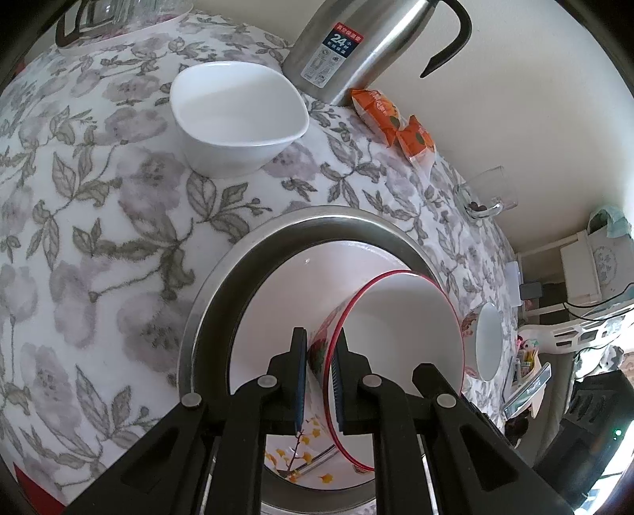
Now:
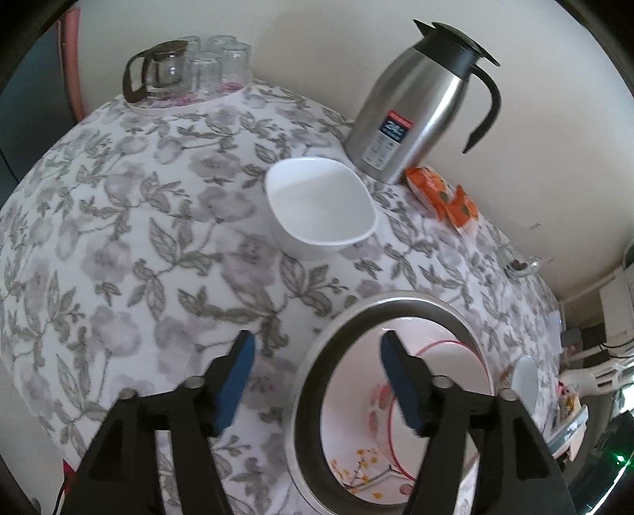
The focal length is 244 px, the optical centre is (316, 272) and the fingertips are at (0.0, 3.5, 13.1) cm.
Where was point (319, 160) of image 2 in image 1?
[243, 64]
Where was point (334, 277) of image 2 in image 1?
[255, 196]
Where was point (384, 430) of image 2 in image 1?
[321, 400]
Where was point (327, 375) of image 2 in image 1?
[235, 320]
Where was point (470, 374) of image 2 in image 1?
[436, 313]
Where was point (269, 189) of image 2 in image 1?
[176, 96]
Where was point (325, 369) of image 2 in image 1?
[233, 311]
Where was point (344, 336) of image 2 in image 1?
[259, 265]
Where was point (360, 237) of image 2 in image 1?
[287, 140]
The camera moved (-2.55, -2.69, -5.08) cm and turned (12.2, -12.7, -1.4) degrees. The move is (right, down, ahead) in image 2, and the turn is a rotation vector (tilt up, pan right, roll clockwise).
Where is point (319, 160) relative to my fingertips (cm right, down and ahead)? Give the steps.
In image 1: (243, 64)
Lens distortion: too large to triangulate
Estimated depth ≈ 24.8 cm
Right of the camera ≈ 0.4 cm
Down from the camera ≈ -12.4 cm
Offset = (right, down, depth) - fingertips = (0.4, -12.4, 24.8) - (0.0, 3.5, 13.1) = (0.4, -15.9, 11.7) cm
Between the fingers? no
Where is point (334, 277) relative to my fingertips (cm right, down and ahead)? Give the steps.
In image 1: (255, 196)
Lens distortion: too large to triangulate
Estimated depth ≈ 26.6 cm
Right of the camera = (x - centre x) · depth / focal length = (334 - 316) · 26.6 / 244 = 2.0 cm
Down from the camera = (y - centre y) · depth / focal length = (277 - 272) · 26.6 / 244 = 0.5 cm
Offset = (right, down, depth) - fingertips = (2.0, 0.5, 26.6) - (0.0, 3.5, 13.1) = (2.0, -3.0, 13.5) cm
Between the fingers? no
